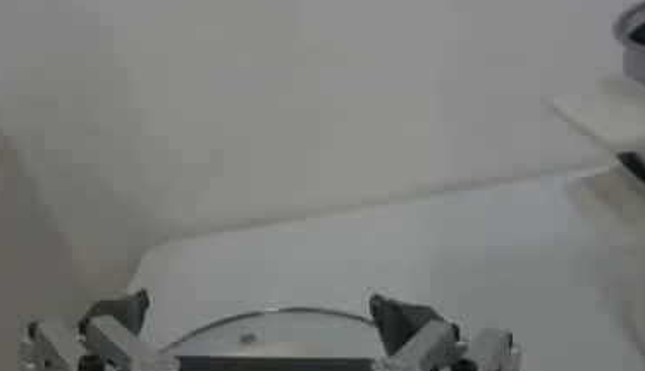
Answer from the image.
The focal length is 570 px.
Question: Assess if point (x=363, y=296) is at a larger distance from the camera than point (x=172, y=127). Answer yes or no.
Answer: No.

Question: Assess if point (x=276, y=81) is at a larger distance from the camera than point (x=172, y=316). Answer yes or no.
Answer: Yes.

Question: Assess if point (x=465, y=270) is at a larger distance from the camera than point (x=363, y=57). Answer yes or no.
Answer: No.

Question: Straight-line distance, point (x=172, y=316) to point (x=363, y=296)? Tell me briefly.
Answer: About 18.8 cm apart.

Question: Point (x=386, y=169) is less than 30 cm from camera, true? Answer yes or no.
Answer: No.

